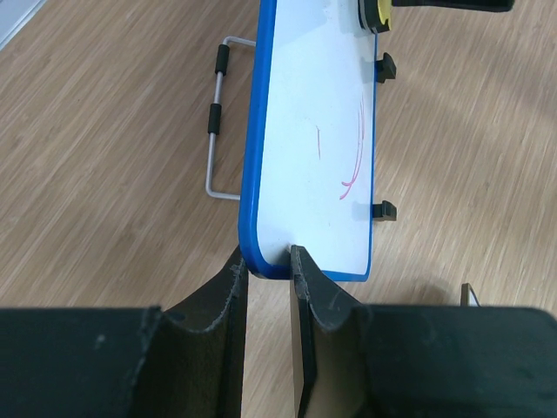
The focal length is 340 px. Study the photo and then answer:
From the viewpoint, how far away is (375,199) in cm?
33.3

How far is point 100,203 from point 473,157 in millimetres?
374

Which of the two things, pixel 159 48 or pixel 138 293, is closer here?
pixel 138 293

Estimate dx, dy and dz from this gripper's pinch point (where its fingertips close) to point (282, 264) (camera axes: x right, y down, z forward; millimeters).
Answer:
(5, 3, -10)

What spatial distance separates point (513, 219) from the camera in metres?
0.37

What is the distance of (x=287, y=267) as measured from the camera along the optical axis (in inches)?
5.62

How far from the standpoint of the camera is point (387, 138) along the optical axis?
1.145 feet

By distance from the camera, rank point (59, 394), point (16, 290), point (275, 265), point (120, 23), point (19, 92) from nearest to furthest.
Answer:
1. point (59, 394)
2. point (275, 265)
3. point (16, 290)
4. point (19, 92)
5. point (120, 23)

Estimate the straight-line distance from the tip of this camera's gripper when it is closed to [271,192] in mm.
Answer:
31

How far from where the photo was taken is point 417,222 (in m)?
0.34

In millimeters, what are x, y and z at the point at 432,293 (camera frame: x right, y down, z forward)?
(150, 82, 334)

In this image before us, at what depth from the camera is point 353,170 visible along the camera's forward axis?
0.25 meters

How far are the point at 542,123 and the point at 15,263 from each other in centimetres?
55.7

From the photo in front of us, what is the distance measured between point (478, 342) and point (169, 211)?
0.27 metres

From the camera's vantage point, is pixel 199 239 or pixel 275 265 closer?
pixel 275 265

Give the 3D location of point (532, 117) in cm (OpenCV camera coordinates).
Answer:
(30.4, -11.2, 40.6)

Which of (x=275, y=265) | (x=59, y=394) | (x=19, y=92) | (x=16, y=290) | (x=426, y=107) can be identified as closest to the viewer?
(x=59, y=394)

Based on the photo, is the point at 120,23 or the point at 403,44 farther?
the point at 403,44

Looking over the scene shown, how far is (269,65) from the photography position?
132mm

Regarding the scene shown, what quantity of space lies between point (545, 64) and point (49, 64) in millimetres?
548

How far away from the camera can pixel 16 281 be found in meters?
0.25

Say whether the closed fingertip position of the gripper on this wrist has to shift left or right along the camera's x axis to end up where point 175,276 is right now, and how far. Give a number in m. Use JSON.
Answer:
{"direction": "left", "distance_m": 0.081}

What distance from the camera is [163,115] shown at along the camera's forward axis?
294 millimetres

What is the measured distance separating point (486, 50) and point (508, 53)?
3.3cm

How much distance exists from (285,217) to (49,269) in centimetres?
21.2

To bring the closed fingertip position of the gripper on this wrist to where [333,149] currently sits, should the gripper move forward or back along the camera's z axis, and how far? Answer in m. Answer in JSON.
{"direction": "forward", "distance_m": 0.054}

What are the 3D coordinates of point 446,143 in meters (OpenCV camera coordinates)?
(0.181, -0.073, 0.368)
